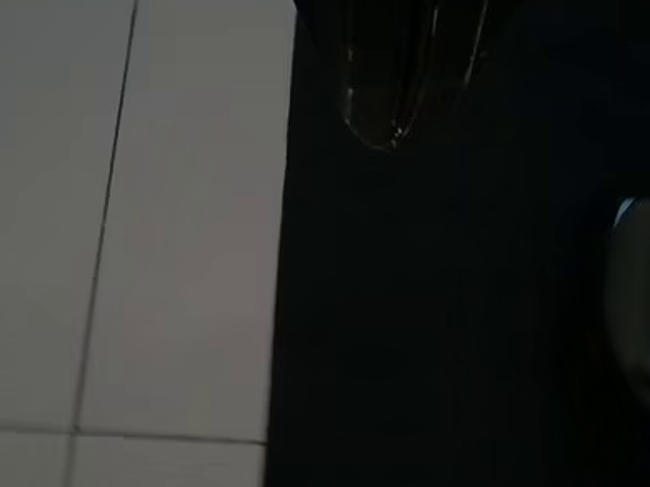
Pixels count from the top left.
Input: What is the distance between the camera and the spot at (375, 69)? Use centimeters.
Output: approximately 8.1 cm
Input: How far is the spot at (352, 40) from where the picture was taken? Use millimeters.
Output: approximately 78 mm
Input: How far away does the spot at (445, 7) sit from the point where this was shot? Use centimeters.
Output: approximately 7.2 cm
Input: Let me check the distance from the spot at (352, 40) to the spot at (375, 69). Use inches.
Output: approximately 0.2 in
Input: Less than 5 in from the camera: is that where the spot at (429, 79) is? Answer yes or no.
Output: yes
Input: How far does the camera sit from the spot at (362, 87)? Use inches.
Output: approximately 3.3 in
